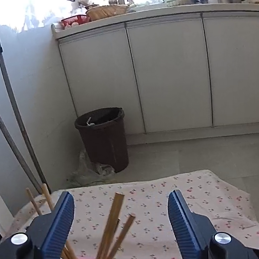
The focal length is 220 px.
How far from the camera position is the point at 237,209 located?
1.421 ft

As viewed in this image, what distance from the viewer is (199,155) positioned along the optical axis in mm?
1152

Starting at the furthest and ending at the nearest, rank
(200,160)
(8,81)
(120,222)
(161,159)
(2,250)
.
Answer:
(161,159) → (200,160) → (8,81) → (120,222) → (2,250)

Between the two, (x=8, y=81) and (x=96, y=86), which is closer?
(x=8, y=81)

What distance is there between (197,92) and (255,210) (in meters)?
0.69

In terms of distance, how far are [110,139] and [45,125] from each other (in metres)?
0.32

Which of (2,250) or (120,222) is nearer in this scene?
(2,250)

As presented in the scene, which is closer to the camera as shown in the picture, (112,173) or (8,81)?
(8,81)

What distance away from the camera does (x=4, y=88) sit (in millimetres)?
720

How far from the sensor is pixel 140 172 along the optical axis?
44.04 inches

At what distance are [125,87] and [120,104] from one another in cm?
10.3

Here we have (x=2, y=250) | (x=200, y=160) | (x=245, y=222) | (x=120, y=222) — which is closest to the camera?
(x=2, y=250)

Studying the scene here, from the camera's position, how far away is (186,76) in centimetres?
112.8

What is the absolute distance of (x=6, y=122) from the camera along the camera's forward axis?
0.72 metres

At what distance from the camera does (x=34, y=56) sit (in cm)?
93.5

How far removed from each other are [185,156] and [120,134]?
0.38 meters

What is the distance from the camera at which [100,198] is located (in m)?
0.57

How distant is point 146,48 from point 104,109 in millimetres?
412

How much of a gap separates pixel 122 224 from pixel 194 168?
26.75 inches

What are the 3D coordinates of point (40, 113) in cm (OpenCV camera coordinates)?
(-41.0, -7.6, 95.2)

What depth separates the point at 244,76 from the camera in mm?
1065

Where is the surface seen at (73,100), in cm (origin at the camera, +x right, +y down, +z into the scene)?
(-33.3, -17.6, 128.7)

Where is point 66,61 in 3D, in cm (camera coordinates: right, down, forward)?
(-35.8, -39.6, 119.1)
